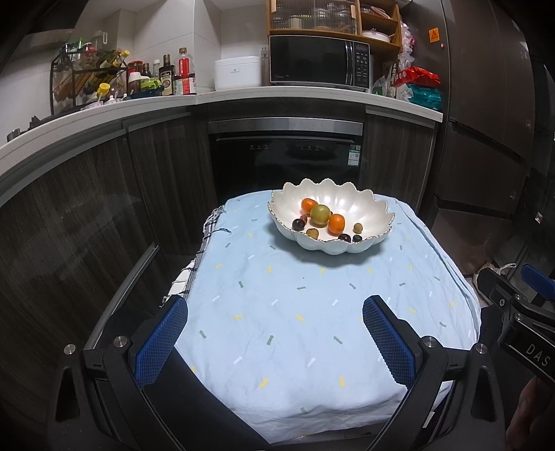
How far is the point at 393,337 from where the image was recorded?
0.239 ft

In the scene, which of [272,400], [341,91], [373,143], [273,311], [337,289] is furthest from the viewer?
[373,143]

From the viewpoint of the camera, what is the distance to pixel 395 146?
26.18 inches

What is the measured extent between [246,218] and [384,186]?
23.39 inches

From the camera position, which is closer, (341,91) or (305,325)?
(305,325)

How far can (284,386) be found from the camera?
0.684ft

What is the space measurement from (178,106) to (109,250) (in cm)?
47.3

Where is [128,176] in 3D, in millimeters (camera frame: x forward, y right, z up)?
(394, -338, 138)

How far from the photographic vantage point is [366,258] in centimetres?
39.5

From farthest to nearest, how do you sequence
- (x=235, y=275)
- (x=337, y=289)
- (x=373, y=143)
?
(x=373, y=143) > (x=235, y=275) > (x=337, y=289)

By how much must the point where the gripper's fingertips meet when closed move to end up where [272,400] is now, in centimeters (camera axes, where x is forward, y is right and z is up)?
(6.3, -0.3, -15.6)

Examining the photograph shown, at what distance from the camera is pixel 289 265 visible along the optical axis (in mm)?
387

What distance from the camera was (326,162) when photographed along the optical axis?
0.747 m

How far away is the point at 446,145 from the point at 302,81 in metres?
0.637

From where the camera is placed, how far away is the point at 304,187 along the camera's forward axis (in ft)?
1.796

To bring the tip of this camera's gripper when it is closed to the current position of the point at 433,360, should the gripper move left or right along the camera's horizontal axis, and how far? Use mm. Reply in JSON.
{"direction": "right", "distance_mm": 57}

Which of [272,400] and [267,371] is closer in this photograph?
[272,400]

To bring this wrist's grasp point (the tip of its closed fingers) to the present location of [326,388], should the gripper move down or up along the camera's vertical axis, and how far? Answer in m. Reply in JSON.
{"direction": "down", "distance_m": 0.148}

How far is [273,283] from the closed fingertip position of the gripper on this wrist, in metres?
0.225

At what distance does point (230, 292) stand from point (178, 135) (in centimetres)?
54.3

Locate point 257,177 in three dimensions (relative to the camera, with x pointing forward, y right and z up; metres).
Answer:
(0.812, -0.068, 0.227)

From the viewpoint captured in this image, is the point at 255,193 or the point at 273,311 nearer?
the point at 273,311

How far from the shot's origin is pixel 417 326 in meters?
0.254

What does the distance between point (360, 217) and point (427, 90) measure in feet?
2.051

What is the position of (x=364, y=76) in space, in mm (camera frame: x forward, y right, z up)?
(663, 384, 680)

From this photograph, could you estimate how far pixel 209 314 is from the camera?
296 mm

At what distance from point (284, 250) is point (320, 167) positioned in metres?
0.468
